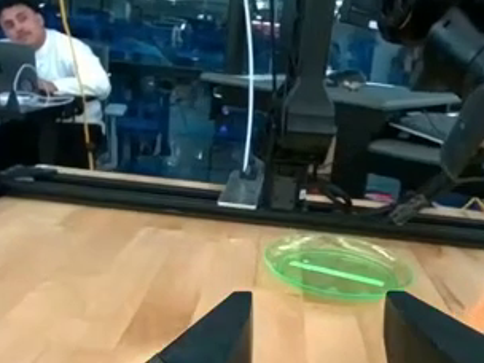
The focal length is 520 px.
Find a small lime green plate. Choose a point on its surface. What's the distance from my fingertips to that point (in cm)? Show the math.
Where the fingertips would meet: pixel (316, 311), depth: about 11.0 cm
Small lime green plate: pixel (339, 268), depth: about 55.2 cm
Forward = object depth - fingertip depth = 55.2 - 11.0 = 44.2 cm
Right of the fingertips: about 6.6 cm
Down from the fingertips: about 3.1 cm
Straight-line distance = sqrt(forward^2 + right^2 + down^2) = sqrt(44.2^2 + 6.6^2 + 3.1^2) = 44.8 cm
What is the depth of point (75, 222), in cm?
59.9
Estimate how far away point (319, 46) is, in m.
0.60
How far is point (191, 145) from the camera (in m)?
3.46
